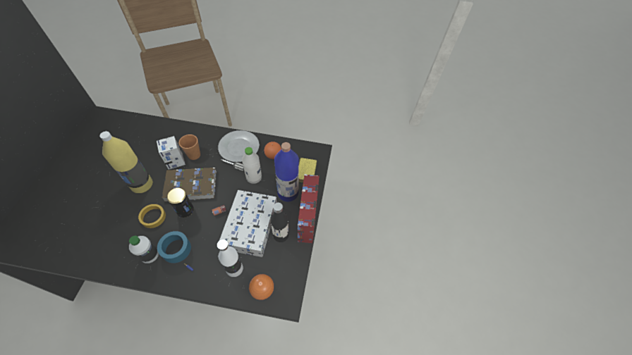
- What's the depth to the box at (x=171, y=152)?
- It's about 133cm away.
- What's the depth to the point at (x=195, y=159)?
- It's about 144cm away.
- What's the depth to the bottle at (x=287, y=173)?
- It's about 118cm away.
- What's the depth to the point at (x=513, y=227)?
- It's about 203cm away.
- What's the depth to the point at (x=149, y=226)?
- It's about 124cm away.
